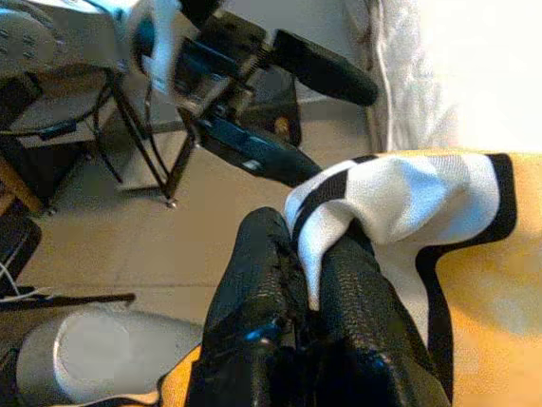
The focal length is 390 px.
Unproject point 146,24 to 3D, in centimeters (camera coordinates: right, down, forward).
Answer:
(-6.9, -9.9, 20.9)

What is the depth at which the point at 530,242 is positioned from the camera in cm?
9.1

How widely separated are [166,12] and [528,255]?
0.171m

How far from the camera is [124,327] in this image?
13.82 inches

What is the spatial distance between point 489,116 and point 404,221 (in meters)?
0.410

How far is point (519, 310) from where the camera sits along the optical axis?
9.8cm

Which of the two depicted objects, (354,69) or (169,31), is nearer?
(169,31)

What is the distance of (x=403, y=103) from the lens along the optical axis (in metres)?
0.570

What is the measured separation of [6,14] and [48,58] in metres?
0.028

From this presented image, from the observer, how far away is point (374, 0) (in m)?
0.897

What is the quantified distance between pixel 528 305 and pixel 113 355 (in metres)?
0.329

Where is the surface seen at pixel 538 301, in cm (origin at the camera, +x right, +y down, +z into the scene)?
(6.6, 2.4, 9.6)

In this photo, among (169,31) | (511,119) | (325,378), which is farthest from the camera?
(511,119)

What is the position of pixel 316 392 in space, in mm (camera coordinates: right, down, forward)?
(7, 30, 62)

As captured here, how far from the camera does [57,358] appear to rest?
1.093 feet

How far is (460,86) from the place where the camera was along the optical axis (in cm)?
47.4

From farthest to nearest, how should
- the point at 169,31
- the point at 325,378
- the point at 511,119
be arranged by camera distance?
the point at 511,119 → the point at 169,31 → the point at 325,378

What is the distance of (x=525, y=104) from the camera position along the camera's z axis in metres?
0.405

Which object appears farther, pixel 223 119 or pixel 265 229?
pixel 223 119

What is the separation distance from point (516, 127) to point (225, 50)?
335mm

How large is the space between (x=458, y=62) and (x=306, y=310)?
539mm

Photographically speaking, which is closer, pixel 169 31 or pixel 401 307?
pixel 401 307

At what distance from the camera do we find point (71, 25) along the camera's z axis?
0.207 metres
